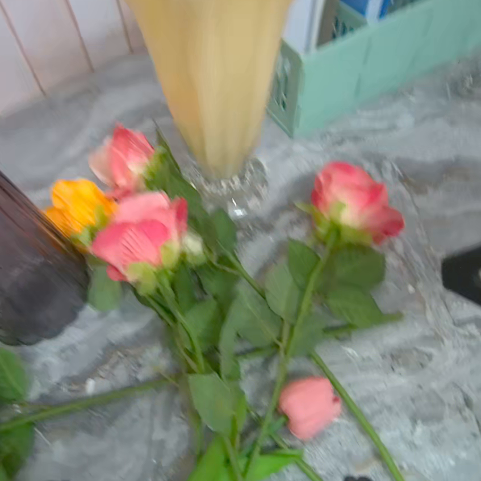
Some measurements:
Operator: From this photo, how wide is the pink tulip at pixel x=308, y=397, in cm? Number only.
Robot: 3.8
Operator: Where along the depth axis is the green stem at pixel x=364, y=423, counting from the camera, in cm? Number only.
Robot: 27.6
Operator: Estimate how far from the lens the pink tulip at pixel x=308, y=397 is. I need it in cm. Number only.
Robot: 26.6
